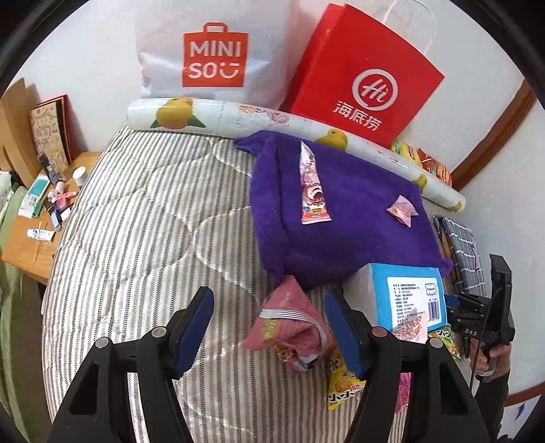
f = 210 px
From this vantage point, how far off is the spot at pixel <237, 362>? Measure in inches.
The depth is 6.7 inches.
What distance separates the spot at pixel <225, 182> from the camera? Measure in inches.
I'd say 10.4 inches.
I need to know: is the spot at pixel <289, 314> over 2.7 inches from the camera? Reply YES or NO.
YES.
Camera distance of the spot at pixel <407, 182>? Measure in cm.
It's roughly 36.3 centimetres from the lens.
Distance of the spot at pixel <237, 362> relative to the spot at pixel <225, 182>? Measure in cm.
About 21.4 centimetres.
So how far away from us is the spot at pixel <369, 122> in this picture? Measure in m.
That's 0.316 metres.
